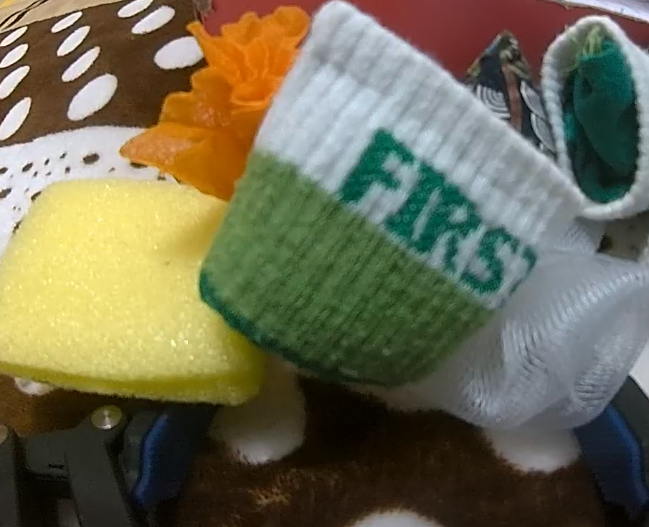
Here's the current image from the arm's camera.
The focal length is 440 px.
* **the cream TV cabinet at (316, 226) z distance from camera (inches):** Not in view.
* **yellow sponge pixel:** (105, 292)
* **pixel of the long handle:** Not in frame.
* **rolled sock position in the image:** (614, 135)
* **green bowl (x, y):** Not visible.
